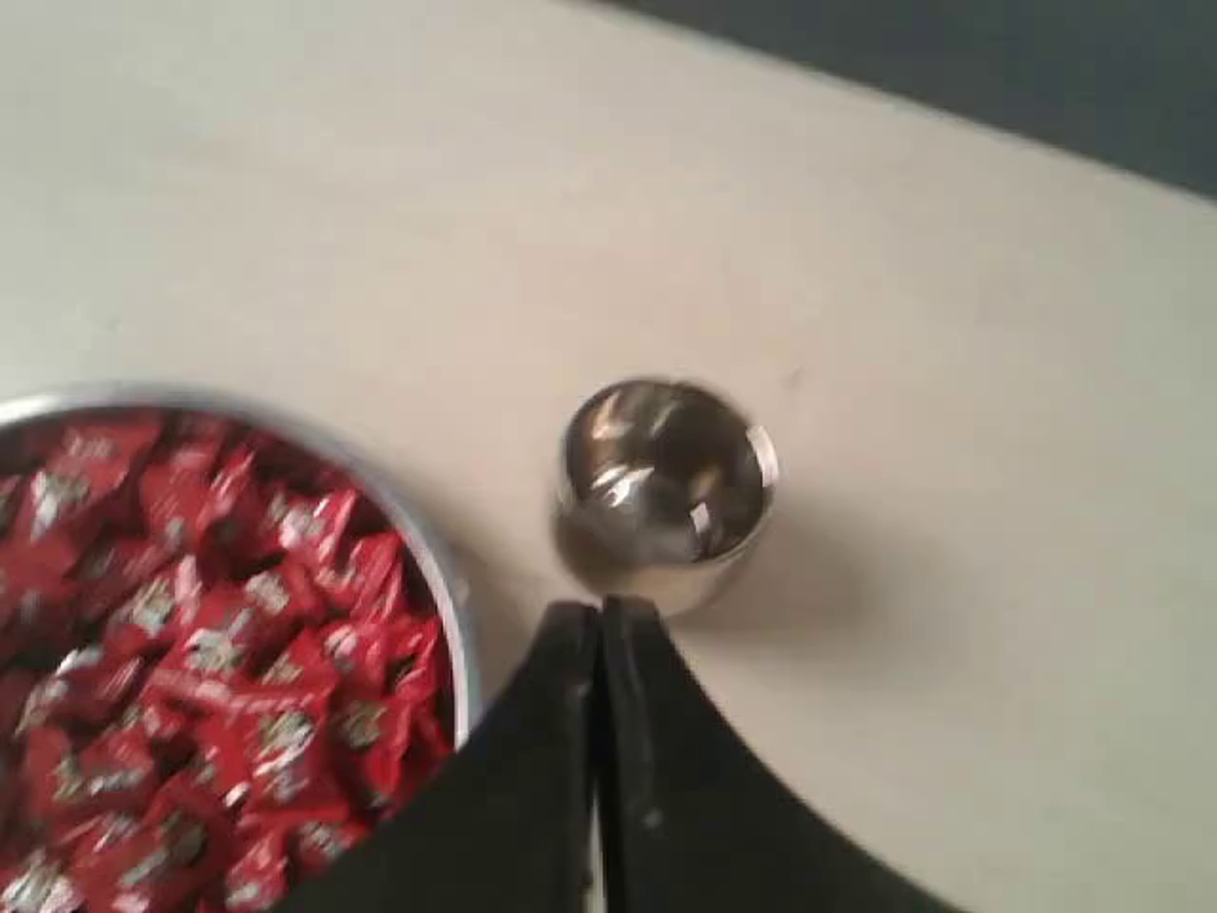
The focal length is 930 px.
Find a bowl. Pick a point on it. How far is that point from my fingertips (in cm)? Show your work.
Where the fingertips would meet: pixel (601, 665), depth ≈ 12.0 cm
Bowl: pixel (670, 474), depth ≈ 34.0 cm
Ahead = object depth − fingertip depth = 34.0 − 12.0 = 22.0 cm
Right of the fingertips ≈ 2.4 cm
Down from the fingertips ≈ -1.1 cm
Distance = √(ahead² + right² + down²) = √(22.0² + 2.4² + (-1.1)²) = 22.2 cm
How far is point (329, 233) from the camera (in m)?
0.408
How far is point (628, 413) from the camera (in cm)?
31.3
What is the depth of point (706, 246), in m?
0.419
